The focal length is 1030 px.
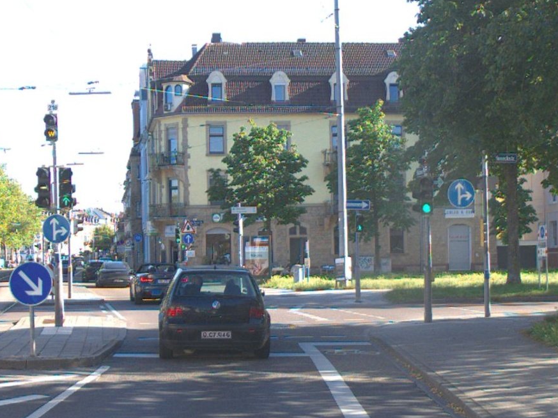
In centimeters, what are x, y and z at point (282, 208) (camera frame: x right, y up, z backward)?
(18, 3, -5990)

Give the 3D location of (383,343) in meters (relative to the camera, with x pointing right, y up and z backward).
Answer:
(1.84, -2.26, -18.21)

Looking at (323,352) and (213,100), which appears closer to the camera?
(323,352)

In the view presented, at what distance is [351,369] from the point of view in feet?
46.5

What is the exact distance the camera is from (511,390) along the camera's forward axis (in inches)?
430

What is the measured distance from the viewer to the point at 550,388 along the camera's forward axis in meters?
11.0

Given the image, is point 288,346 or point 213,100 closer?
point 288,346

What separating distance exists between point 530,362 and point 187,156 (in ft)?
202

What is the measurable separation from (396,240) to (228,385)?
223 feet

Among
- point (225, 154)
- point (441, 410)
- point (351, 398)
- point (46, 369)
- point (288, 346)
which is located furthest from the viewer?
point (225, 154)

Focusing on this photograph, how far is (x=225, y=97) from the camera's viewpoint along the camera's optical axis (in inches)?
2942

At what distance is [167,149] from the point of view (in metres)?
75.1

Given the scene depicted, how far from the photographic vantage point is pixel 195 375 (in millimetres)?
13443

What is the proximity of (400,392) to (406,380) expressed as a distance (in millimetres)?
1126

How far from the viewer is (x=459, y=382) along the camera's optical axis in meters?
11.9

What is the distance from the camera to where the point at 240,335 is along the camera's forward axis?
48.5 ft

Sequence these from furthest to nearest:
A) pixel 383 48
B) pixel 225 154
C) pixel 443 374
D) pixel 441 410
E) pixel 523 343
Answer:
pixel 383 48 → pixel 225 154 → pixel 523 343 → pixel 443 374 → pixel 441 410

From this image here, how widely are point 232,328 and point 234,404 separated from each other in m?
3.84

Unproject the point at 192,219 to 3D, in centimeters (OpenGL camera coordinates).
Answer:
(-528, -65, -6285)

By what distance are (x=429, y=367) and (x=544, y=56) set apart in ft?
17.4

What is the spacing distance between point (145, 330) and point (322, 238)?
5406 cm

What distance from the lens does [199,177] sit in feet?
243

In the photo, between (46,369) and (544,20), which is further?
(544,20)
